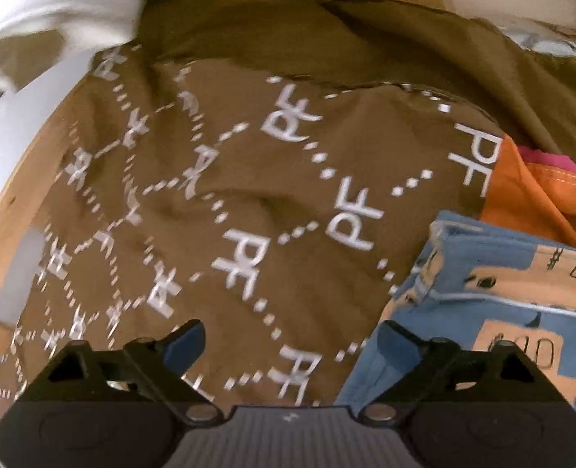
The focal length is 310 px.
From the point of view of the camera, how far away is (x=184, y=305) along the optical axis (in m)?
0.176

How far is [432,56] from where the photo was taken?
14.8 cm

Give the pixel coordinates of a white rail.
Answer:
(13, 117)

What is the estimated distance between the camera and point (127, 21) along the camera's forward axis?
0.441 ft

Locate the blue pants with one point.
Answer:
(506,294)

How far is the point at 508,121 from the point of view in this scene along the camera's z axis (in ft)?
0.394

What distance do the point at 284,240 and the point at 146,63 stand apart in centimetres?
20.1

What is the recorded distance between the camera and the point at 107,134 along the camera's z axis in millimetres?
226

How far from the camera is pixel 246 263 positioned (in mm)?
156

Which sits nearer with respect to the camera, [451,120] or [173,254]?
[451,120]

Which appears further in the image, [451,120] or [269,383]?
[269,383]

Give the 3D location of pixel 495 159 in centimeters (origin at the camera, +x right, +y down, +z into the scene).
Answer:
(9.9, -3.7, 11.8)

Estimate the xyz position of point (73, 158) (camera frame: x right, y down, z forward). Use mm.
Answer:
(-197, -73, 223)

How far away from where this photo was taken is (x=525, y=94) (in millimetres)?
111

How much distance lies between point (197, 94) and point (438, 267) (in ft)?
0.567

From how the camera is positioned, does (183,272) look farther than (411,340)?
Yes

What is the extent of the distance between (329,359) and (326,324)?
0.021m

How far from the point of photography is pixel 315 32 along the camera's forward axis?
193 mm

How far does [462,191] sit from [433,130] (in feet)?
0.110
